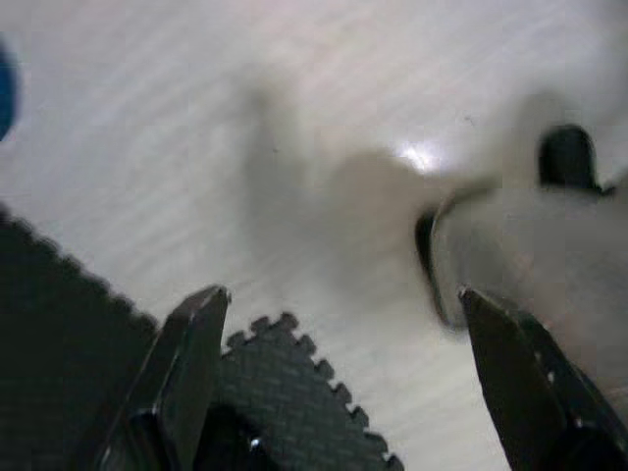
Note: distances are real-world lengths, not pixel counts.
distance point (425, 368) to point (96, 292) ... 53 centimetres
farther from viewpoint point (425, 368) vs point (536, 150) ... Point (425, 368)
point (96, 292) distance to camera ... 62 centimetres
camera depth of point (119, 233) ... 64 centimetres
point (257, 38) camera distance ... 56 centimetres
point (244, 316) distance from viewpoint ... 64 centimetres
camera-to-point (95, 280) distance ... 64 centimetres
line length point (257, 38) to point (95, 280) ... 45 centimetres
